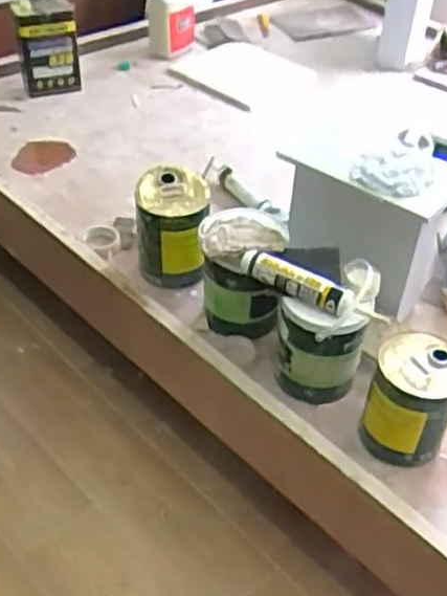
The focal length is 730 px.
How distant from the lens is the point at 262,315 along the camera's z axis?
156.1 centimetres

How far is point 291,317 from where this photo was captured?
137.2 cm

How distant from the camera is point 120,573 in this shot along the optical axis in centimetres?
144.8

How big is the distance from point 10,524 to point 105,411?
0.45 meters

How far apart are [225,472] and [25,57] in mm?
1546

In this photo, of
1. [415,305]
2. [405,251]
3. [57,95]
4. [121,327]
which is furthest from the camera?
[57,95]

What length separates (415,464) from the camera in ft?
4.45

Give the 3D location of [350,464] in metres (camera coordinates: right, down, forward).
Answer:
(0.234, 0.308, 1.327)

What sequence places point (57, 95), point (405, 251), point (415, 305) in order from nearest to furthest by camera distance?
point (405, 251)
point (415, 305)
point (57, 95)

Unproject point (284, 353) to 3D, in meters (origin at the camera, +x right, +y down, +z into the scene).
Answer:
(0.120, 0.110, 1.445)

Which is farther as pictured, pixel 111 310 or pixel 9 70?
pixel 9 70

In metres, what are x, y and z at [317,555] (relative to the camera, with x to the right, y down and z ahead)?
(0.212, 0.581, 1.602)

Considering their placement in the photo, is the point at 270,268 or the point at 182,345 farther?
the point at 182,345

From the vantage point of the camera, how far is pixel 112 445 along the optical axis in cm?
189.1

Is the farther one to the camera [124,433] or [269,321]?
[124,433]

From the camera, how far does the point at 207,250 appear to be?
1.47 metres

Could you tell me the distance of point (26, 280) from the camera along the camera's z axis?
7.482 feet

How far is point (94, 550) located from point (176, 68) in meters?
1.86

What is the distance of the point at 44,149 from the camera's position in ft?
7.36

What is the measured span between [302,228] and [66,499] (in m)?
0.84

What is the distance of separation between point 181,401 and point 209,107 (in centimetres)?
112.0

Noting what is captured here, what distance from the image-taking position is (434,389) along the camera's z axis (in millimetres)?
1239

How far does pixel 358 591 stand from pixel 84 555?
597mm
